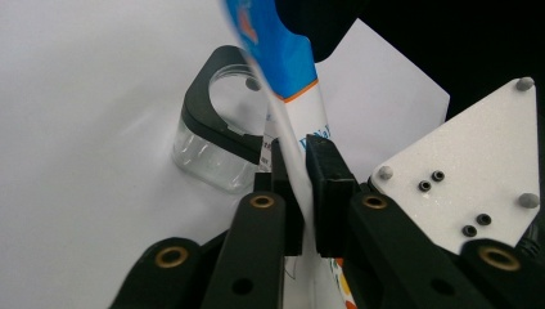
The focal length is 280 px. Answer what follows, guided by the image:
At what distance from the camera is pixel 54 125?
206mm

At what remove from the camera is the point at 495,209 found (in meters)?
0.106

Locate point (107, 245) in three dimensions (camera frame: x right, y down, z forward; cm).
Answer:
(-11.1, 6.1, 18.7)

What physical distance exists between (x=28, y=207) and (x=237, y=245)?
19.2 cm

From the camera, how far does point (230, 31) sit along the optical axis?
1.058ft

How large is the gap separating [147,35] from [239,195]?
0.182 meters

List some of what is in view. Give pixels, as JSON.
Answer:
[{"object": "clear jar", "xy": [216, 146]}]

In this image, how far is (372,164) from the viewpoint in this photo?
0.321 m

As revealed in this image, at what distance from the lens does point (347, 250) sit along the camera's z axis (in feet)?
0.252

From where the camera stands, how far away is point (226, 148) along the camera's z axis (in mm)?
174

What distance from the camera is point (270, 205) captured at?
0.241ft

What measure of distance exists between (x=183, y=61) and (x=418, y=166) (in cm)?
24.1

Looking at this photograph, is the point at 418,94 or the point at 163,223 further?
the point at 418,94

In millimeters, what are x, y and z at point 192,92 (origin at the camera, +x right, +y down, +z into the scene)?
(-49, -38, 169)

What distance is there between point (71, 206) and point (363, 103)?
1.064ft

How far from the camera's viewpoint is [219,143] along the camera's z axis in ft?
0.564

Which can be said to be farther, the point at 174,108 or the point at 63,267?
the point at 174,108

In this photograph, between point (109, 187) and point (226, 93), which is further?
point (226, 93)
